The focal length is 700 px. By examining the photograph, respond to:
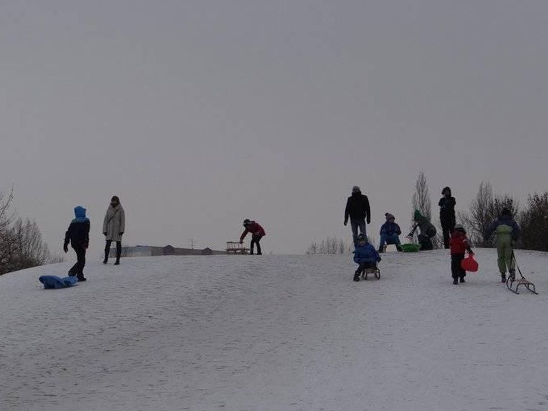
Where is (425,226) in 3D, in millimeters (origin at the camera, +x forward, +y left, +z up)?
(26082, -5627, -777)

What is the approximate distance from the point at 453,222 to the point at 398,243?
7.06 feet

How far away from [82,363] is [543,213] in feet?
161

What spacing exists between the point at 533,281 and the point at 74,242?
1285 cm

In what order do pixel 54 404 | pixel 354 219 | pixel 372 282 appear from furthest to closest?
pixel 354 219
pixel 372 282
pixel 54 404

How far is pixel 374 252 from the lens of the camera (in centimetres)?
1956

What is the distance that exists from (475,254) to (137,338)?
14.7m

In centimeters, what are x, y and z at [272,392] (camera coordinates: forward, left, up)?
(1026, 2, -273)

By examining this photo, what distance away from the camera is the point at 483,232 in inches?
2597

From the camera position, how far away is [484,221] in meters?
71.0

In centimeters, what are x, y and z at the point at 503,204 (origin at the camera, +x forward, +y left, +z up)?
(6509, -2123, 10)

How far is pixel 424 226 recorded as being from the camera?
26.1m

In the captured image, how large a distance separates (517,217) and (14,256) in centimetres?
4649

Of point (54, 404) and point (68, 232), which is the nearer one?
point (54, 404)

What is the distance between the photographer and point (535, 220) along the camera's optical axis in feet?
179

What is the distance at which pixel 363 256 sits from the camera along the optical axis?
64.1 ft

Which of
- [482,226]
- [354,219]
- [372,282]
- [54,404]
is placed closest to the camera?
[54,404]

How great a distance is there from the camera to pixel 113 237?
73.2ft

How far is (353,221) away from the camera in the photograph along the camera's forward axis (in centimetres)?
2322

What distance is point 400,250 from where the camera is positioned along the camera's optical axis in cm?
2666

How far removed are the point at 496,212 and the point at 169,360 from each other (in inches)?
2337

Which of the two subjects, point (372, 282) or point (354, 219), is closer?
point (372, 282)
